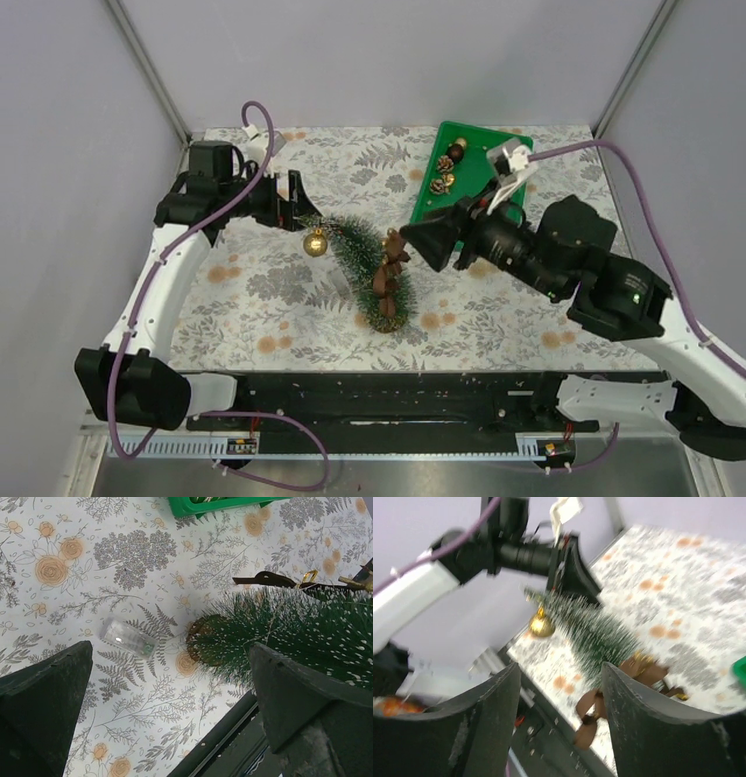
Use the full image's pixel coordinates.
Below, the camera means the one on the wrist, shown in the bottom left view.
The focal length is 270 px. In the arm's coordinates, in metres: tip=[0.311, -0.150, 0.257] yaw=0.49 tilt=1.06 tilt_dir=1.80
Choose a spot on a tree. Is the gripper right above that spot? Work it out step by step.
Tree: pixel (310, 631)
Going straight down, the gripper lands at: (95, 648)
Gap right in the picture ≈ 0.114 m
Gap up in the picture ≈ 0.013 m
Picture right, in the arm's axes = (cos(yaw), sin(yaw)) = (cos(0.49), sin(0.49)) = (0.882, 0.471)
Picture up, in the arm's axes = (-sin(yaw), cos(yaw)) = (-0.471, 0.882)
Move = gap right · picture right + gap up · picture up = 0.114 · (0.882, 0.471) + 0.013 · (-0.471, 0.882) = (0.094, 0.065) m
Target = tip + move = (0.311, -0.150) + (0.094, 0.065) = (0.405, -0.085) m
Distance to move = √(0.094² + 0.065²) = 0.114 m
Lined up (within 0.02 m)? 0.114 ≥ 0.02, so no
